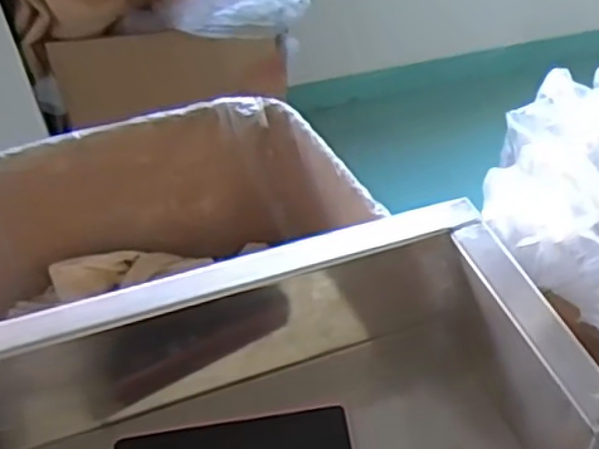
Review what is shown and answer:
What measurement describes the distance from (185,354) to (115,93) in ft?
3.252

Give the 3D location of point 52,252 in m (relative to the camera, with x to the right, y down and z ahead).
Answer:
(-0.320, 0.039, 1.086)

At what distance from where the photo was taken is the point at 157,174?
1.093 metres

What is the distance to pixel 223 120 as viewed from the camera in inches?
42.55

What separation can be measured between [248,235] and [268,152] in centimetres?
15.3

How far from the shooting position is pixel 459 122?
80.19 inches

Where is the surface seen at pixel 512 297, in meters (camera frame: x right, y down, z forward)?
(0.153, 0.052, 0.512)

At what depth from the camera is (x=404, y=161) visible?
6.846ft

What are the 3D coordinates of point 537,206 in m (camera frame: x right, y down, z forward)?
(0.317, -0.024, 0.950)

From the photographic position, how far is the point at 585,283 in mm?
969

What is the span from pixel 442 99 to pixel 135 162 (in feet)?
3.806

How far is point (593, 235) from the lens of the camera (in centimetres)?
96.6

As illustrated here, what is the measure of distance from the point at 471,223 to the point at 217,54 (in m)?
1.220

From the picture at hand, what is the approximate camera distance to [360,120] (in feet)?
6.734

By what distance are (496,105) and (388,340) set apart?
1.508 meters

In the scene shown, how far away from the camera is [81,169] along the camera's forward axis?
1041 millimetres

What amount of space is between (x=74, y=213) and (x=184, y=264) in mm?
155

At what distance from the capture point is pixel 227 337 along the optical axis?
573mm
